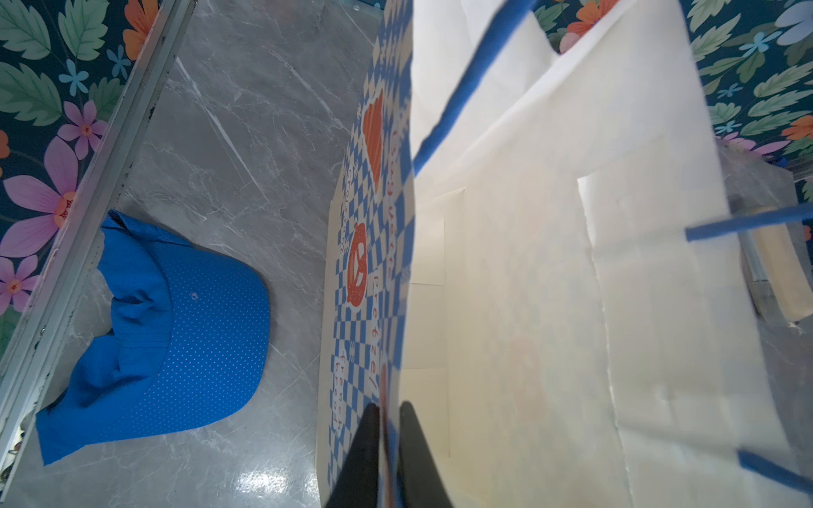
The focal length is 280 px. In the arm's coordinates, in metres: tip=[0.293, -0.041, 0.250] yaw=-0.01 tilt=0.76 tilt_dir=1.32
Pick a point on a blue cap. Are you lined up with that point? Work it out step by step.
Blue cap: at (170, 373)
Spot straight below the gripper: (341, 365)
Error right in the image ~ -0.155 m
Error up in the image ~ 0.000 m
Image right, in the arm's axes = (cos(yaw), sin(yaw)) = (cos(-0.01), sin(-0.01)) = (1.000, -0.010)
Image up, in the arm's axes = (-sin(yaw), cos(yaw)) = (0.010, 1.000)
Move = error right * image right + error up * image up = -0.155 * (1.000, -0.010) + 0.000 * (0.010, 1.000) = (-0.155, 0.002) m
Goal = tip + move = (0.293, -0.041) + (-0.155, 0.002) = (0.138, -0.039) m
Length of the move = sqrt((-0.155)**2 + 0.002**2) = 0.155 m
Lined up (within 0.02 m)? 0.155 >= 0.02, so no
